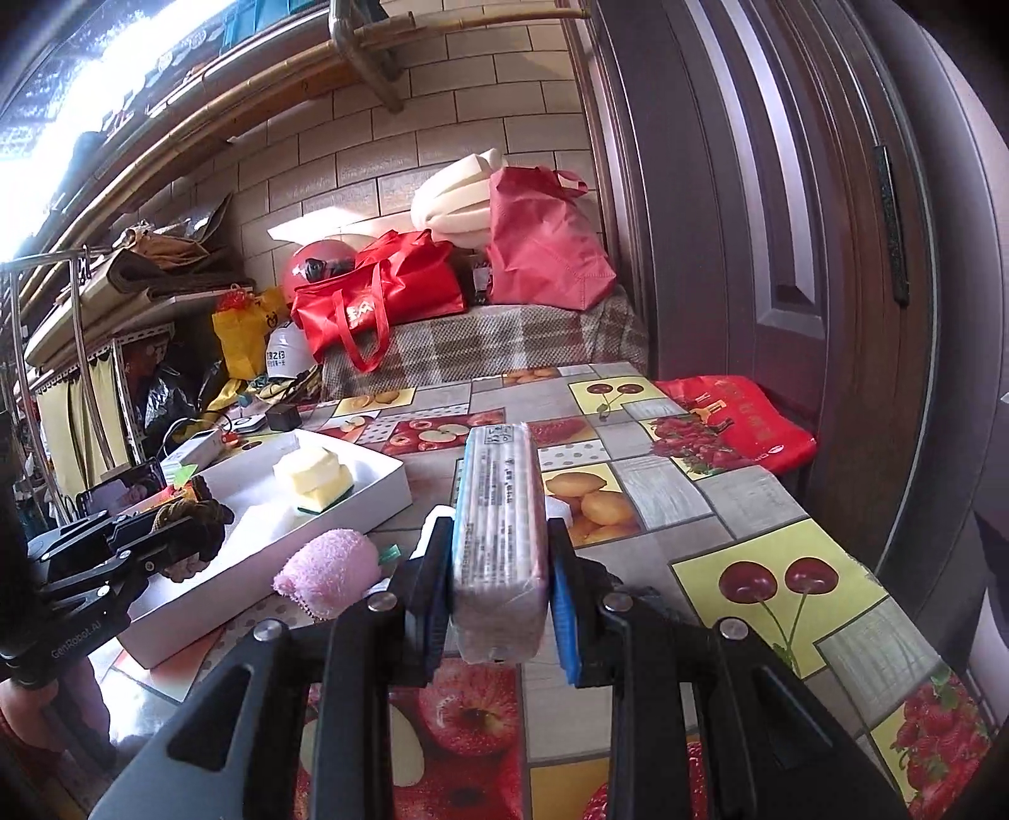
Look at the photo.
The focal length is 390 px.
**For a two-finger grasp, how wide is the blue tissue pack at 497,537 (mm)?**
26 millimeters

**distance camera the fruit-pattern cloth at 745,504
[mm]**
262 millimeters

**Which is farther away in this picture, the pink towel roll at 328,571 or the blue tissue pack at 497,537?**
the pink towel roll

